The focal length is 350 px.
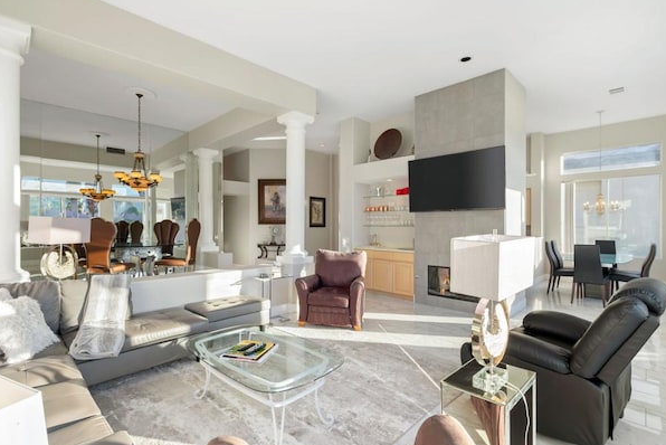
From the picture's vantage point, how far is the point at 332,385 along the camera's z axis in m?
2.77

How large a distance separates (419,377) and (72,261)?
366 cm

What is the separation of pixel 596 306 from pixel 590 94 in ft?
11.0

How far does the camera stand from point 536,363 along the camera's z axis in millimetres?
2059

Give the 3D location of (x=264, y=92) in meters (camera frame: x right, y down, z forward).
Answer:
(-0.89, -1.69, 4.53)

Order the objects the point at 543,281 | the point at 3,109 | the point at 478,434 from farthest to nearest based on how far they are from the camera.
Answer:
1. the point at 543,281
2. the point at 3,109
3. the point at 478,434

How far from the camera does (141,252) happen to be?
6.28 meters

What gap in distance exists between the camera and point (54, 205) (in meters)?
6.06

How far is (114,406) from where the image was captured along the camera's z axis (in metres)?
2.43

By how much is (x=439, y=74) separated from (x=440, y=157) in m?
1.15

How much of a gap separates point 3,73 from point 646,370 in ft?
19.8

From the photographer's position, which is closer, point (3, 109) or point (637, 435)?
point (637, 435)

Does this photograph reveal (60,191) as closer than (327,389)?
No

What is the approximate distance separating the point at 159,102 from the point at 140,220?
2516 millimetres

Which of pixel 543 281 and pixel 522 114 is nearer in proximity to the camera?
pixel 522 114

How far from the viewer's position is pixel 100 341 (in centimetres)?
260

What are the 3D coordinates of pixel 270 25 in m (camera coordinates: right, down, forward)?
(-0.64, -2.03, 3.61)

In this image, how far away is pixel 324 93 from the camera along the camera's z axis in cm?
543

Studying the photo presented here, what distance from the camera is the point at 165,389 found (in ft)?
8.80

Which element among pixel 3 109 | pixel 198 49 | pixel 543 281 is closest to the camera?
pixel 3 109

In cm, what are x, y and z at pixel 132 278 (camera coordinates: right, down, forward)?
(-210, 59, 363)

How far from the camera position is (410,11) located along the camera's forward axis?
342cm

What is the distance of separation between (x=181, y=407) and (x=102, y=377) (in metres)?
0.71
